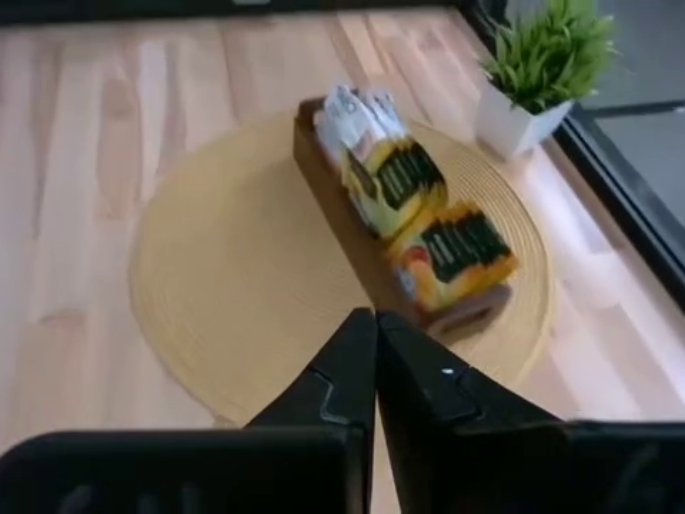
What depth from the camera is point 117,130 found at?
1.564 feet

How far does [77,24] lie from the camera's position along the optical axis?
58.0cm

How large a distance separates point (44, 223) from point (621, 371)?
1.639 feet

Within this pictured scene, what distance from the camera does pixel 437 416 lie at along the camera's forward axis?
0.066 metres

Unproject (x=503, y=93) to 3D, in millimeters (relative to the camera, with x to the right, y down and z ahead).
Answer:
(157, -160, 452)

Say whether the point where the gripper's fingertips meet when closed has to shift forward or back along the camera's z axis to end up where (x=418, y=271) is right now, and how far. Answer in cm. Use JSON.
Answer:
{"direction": "forward", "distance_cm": 22.4}

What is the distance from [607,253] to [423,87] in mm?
284

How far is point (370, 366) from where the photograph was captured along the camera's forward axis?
7.7cm

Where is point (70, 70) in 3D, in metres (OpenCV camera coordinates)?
(-0.314, -0.215, 0.527)

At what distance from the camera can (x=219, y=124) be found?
49.5cm

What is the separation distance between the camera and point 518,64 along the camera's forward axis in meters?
0.427

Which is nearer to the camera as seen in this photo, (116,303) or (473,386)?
(473,386)

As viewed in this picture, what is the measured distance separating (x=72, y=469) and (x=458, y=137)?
1.727 ft

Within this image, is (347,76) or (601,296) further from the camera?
(347,76)

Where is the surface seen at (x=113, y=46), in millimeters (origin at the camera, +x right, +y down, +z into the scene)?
(-281, -258, 560)

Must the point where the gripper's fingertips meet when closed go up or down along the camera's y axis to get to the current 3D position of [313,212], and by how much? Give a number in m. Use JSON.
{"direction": "up", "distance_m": 0.060}

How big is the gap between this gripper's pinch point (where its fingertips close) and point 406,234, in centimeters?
24.1

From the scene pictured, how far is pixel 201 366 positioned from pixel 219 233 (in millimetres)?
123

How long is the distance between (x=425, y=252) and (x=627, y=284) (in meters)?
0.220

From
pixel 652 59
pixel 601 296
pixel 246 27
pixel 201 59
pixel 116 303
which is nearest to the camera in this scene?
pixel 116 303

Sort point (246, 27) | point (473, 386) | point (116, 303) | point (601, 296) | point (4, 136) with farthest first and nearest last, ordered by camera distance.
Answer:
point (246, 27) → point (4, 136) → point (601, 296) → point (116, 303) → point (473, 386)

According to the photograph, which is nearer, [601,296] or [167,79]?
[601,296]

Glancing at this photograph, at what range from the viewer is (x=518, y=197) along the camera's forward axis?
469 millimetres

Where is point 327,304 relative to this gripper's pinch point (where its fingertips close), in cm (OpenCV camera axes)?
(-2.2, 2.1, 27.1)

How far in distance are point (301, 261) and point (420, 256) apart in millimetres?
113

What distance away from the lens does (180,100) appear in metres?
0.513

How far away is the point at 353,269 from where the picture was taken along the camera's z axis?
15.78 inches
